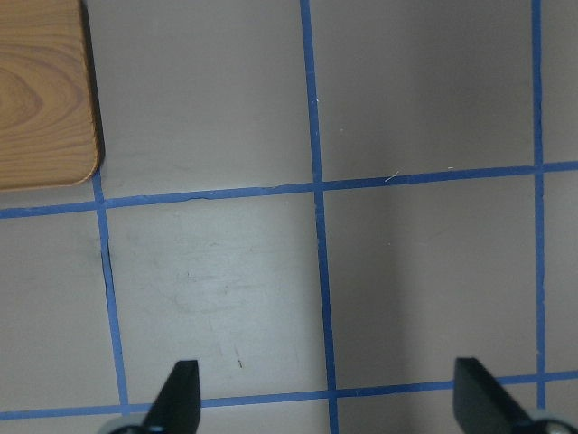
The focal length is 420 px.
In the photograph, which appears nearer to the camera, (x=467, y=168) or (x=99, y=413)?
(x=467, y=168)

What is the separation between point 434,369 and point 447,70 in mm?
331

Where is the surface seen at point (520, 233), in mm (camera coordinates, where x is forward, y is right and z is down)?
(460, 251, 19)

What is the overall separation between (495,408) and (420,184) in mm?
360

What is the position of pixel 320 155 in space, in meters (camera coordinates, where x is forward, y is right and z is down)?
(0.453, 0.029, -0.066)

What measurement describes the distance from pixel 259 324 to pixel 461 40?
377 millimetres

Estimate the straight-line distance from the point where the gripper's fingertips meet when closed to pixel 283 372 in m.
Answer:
0.341

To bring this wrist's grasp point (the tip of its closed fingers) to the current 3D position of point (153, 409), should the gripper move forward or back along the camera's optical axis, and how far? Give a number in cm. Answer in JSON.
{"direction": "back", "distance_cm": 4.6}

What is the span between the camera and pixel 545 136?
0.449 meters

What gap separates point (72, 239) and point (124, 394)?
188 millimetres

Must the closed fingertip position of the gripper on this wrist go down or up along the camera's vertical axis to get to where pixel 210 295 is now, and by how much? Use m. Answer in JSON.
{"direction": "down", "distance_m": 0.030}

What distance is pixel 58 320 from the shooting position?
47.3cm

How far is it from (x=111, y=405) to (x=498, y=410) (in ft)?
1.590

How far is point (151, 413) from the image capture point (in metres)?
0.112

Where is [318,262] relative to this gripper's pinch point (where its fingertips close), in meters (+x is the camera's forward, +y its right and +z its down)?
(0.305, 0.016, -0.007)

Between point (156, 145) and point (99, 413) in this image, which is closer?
point (156, 145)

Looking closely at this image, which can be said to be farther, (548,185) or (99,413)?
(99,413)

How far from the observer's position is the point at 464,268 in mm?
464

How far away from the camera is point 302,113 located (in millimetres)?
448

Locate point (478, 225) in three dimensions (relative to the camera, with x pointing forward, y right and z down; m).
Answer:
(0.459, 0.204, 0.010)

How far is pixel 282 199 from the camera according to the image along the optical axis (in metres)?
0.458

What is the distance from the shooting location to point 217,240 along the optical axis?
0.463 m

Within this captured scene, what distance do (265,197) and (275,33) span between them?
0.174 meters

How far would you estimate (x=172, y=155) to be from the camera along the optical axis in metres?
0.454

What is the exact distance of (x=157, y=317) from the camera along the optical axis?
1.549ft
